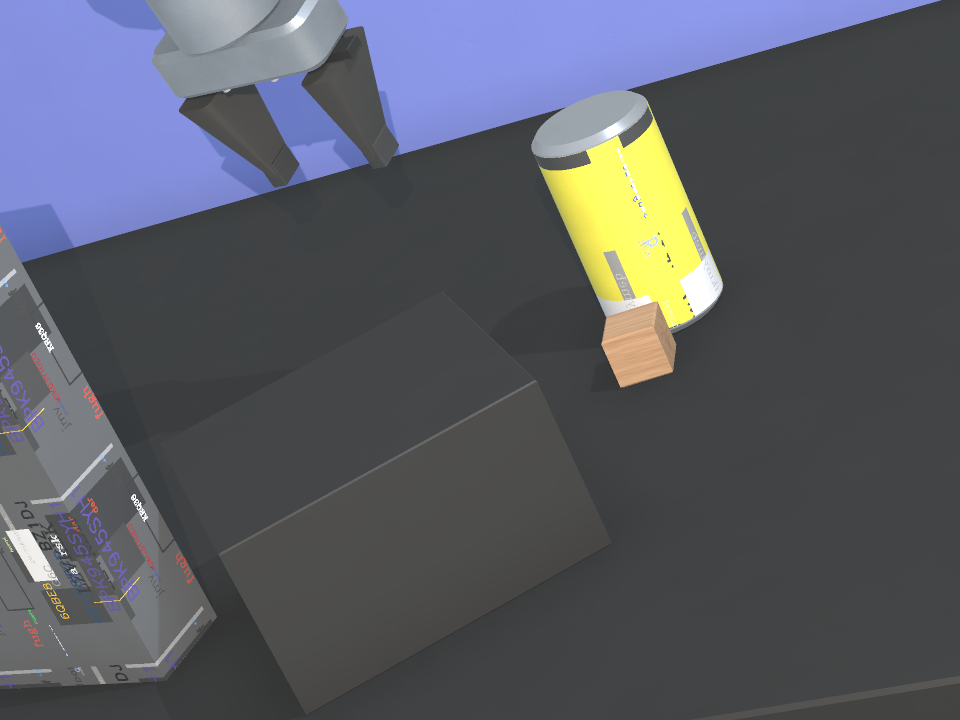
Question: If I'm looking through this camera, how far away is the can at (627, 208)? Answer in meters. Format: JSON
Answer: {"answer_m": 1.28}

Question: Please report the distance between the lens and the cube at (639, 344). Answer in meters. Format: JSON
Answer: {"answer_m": 1.27}

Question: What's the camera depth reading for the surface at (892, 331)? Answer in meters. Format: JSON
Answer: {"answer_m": 1.21}

